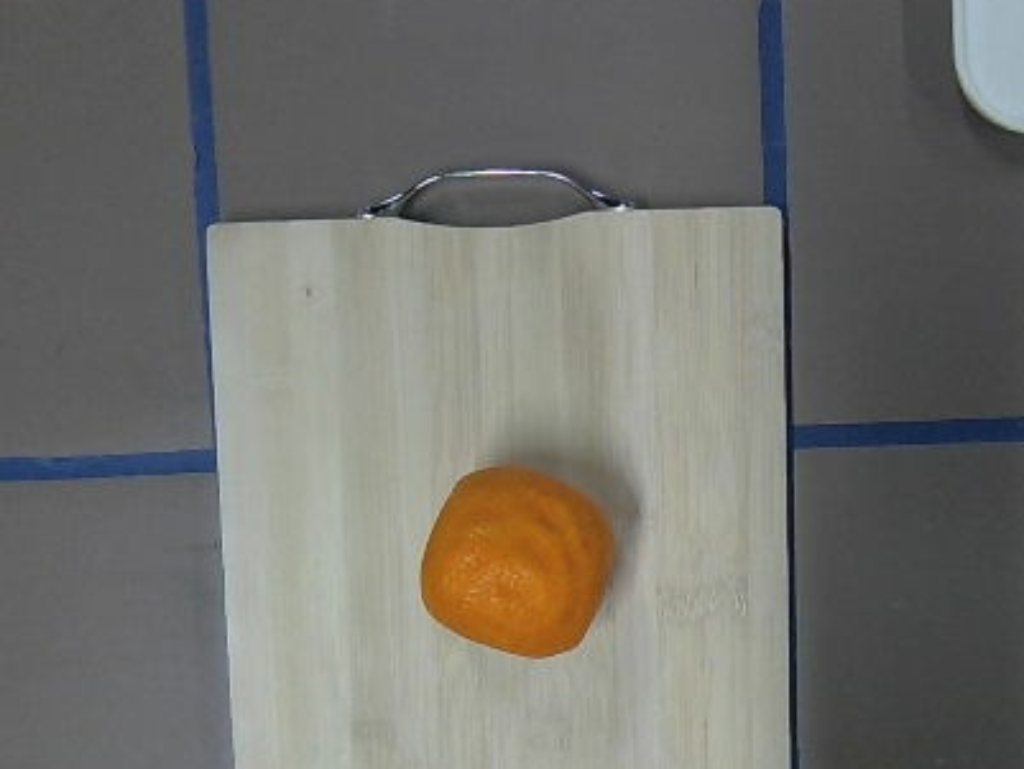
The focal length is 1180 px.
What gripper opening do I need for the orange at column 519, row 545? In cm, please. Probably around 6.8 cm.
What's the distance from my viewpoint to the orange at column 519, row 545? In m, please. It's 0.437 m away.
